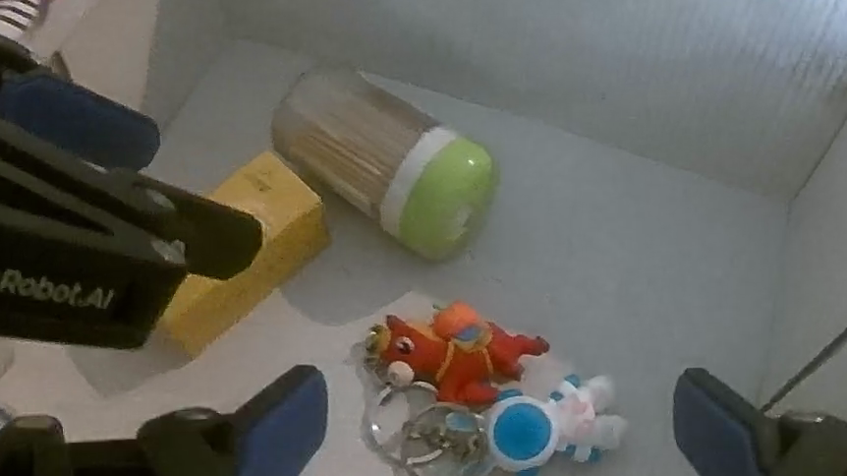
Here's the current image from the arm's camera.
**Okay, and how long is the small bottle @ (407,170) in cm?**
It's 9 cm long.

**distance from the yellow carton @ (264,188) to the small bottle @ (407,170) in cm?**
My estimate is 5 cm.

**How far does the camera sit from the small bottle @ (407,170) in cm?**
Around 24 cm.

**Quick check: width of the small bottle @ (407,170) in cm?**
Approximately 4 cm.

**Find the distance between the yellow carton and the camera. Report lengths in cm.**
Roughly 25 cm.

